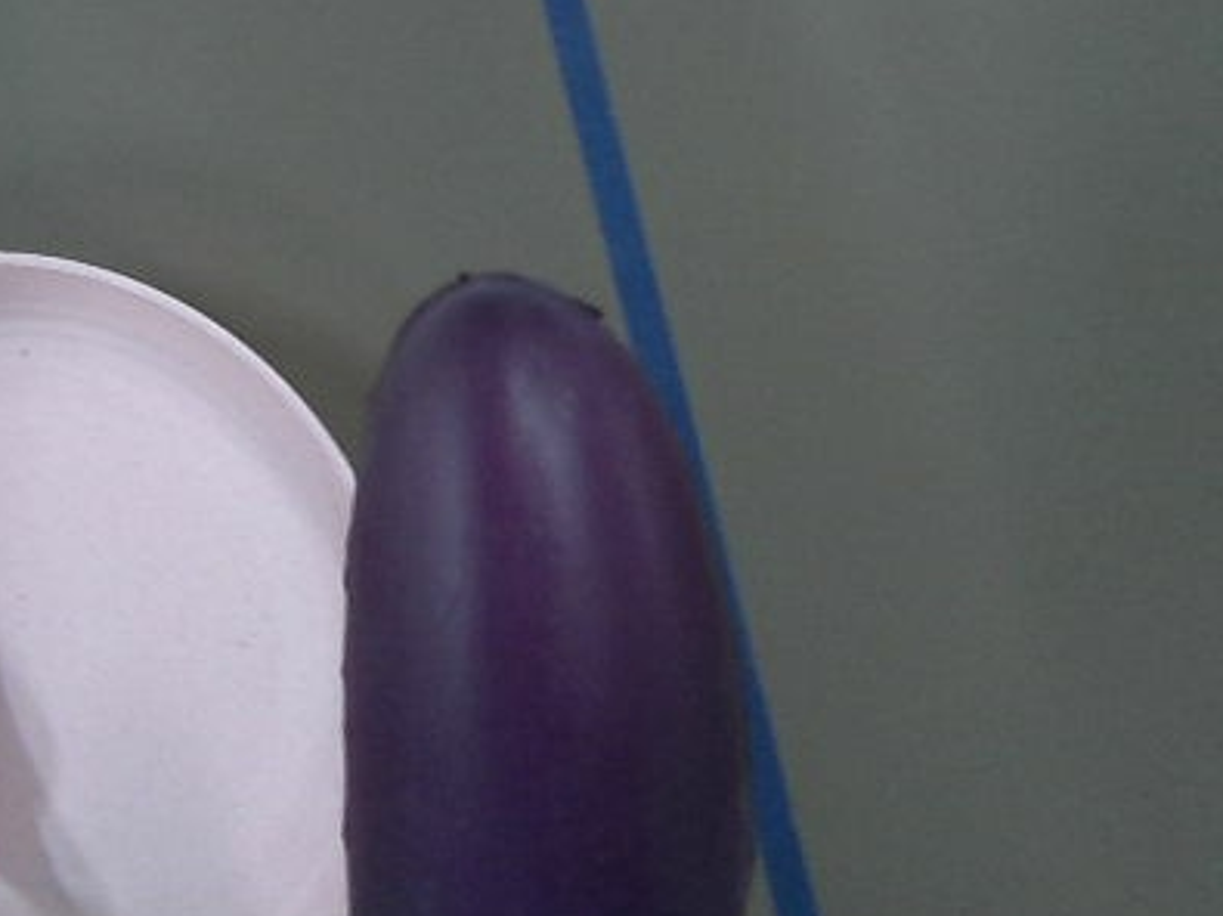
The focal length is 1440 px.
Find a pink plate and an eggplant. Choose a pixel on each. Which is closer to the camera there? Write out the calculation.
Pink plate: at (109, 502), depth ~ 36.4 cm
Eggplant: at (543, 827), depth ~ 12.8 cm
Compare the depths: 12.8 < 36.4
Closer to the camera: eggplant
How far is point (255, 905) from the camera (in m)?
0.353
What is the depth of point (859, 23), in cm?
34.9
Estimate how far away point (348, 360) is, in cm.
36.3
